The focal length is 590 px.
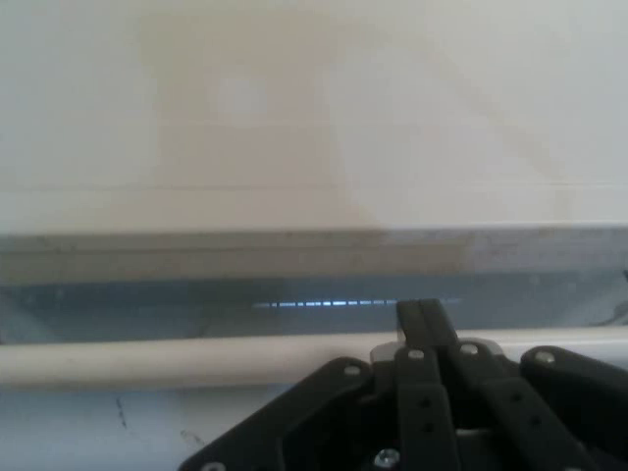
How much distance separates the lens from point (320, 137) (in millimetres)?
275

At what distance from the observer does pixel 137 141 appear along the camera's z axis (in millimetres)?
268

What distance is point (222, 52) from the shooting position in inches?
11.46

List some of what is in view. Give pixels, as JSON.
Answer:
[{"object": "cream handle bar", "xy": [177, 358]}]

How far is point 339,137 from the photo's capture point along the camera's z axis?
276 millimetres

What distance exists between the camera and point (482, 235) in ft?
0.87

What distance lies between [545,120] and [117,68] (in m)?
0.20

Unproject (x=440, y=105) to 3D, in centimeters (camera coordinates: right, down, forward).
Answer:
(6.0, -6.2, 28.7)

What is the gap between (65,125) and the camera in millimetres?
269

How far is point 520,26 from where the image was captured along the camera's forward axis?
12.24 inches

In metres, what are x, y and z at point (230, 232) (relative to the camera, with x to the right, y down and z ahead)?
(-0.036, -0.001, 0.254)

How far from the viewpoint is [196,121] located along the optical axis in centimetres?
27.4

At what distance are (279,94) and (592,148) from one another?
150 mm

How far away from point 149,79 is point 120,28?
3.3 cm

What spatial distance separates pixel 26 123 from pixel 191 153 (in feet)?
0.24

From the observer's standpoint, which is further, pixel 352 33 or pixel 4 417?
pixel 4 417
